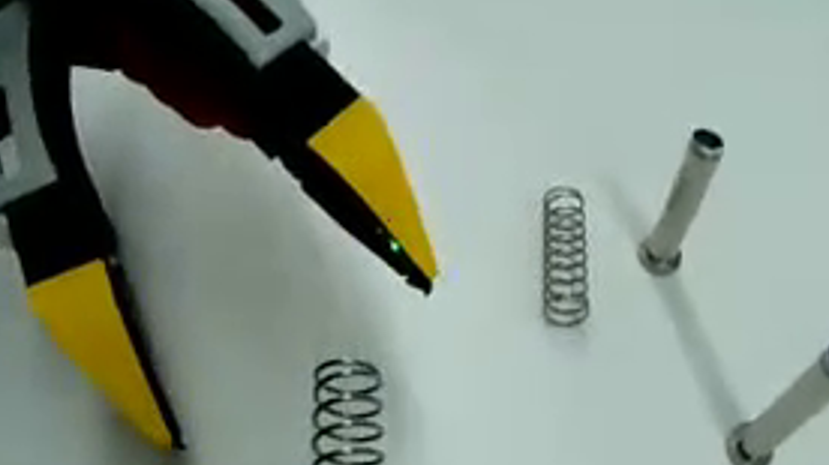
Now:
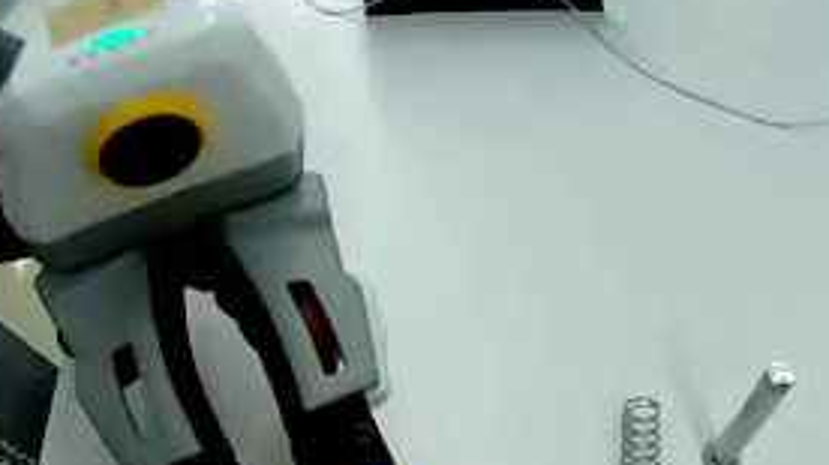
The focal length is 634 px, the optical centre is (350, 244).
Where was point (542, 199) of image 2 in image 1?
[455, 21]
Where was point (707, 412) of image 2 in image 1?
[639, 212]
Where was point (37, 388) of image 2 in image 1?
out of view
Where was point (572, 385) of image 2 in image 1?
[487, 185]
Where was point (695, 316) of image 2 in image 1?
[621, 122]
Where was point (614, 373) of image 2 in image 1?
[533, 173]
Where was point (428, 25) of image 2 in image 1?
out of view
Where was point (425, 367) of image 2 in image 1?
hidden
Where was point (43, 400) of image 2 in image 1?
out of view
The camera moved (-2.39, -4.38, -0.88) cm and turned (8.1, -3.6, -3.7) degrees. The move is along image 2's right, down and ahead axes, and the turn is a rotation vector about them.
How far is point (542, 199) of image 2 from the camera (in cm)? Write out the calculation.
In image 1: (455, 21)
Lens distortion: too large to triangulate
Depth by eye: about 34.1 cm
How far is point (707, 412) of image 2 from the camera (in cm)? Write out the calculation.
In image 1: (639, 212)
Lens distortion: too large to triangulate
Depth by eye: about 23.0 cm
